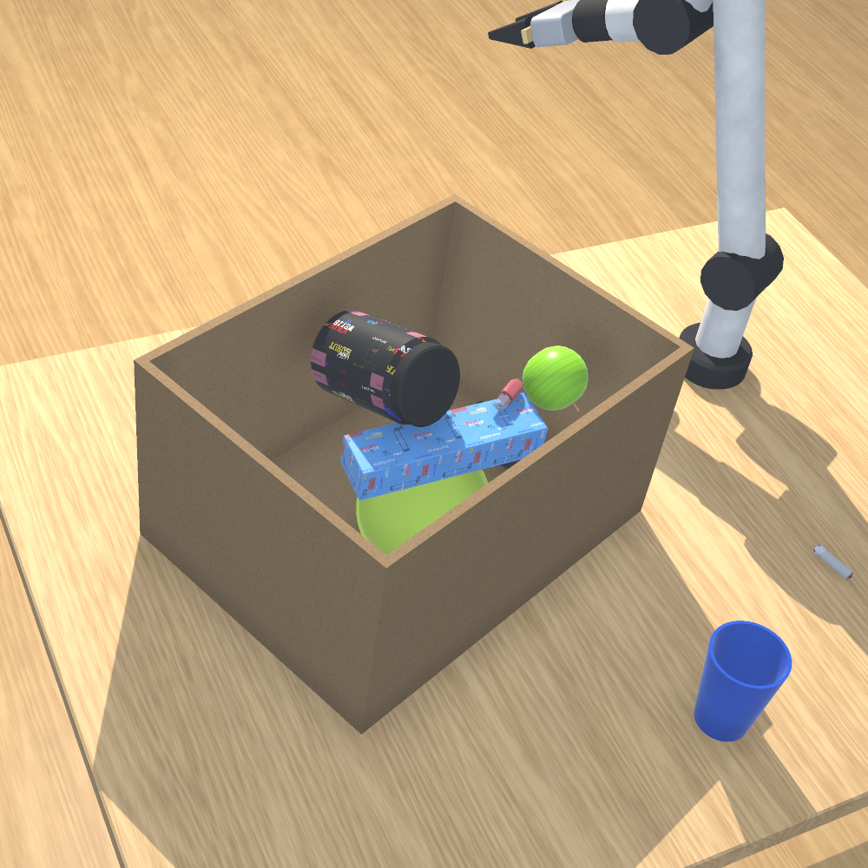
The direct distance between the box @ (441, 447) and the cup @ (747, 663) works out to 1 ft.
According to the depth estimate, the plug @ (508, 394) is 4 ft from the camera.
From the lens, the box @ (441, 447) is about 4 ft away.
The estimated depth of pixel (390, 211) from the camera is 10 ft.
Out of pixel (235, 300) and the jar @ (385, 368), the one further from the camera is pixel (235, 300).
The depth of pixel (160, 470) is 4 ft.
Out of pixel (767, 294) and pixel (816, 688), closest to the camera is pixel (816, 688).
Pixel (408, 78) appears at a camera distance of 12 ft.
